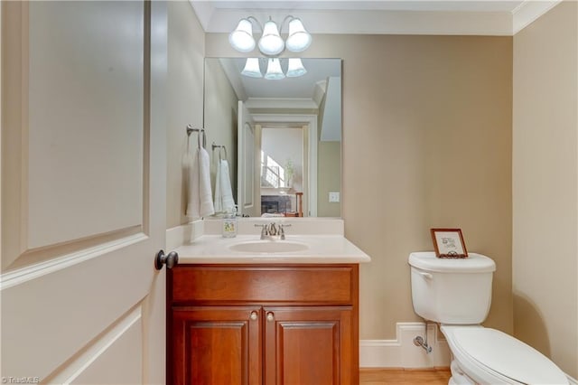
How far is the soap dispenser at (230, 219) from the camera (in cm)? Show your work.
Edges: (232, 205), (231, 237)
Real span ≈ 19.5 cm
Span in the image = √((232 - 231)² + (237 - 205)²) = 32 px
Focal length ≈ 280 px
Depth = focal length · real span / span in the image = 280 · 19.5 / 32 = 170.6 cm
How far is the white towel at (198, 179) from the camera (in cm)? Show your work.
Edges: (199, 146), (199, 219)
Real span ≈ 38.7 cm
Span in the image = 219 - 146 = 73 px
Depth = focal length · real span / span in the image = 280 · 38.7 / 73 = 148.4 cm
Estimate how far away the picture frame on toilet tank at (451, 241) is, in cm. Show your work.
Edges: (430, 229), (467, 256)
Real span ≈ 28.3 cm
Span in the image = √((467 - 430)² + (256 - 229)²) = 46 px
Depth = focal length · real span / span in the image = 280 · 28.3 / 46 = 172.3 cm
